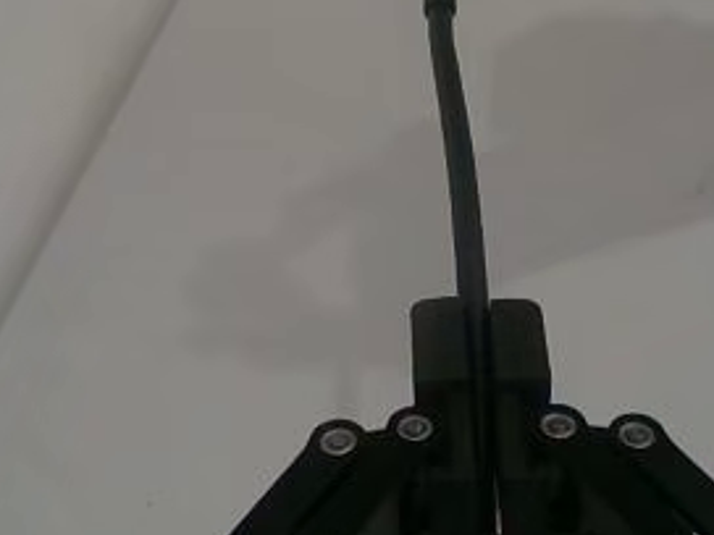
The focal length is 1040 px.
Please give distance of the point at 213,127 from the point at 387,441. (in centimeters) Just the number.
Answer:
36.3
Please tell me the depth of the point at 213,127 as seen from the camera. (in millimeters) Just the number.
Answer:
494
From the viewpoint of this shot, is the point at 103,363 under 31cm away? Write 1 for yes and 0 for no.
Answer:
0
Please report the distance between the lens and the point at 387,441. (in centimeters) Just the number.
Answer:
15.0
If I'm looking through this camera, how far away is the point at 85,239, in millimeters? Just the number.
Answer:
485
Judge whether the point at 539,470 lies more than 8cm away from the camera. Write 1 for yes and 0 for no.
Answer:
1
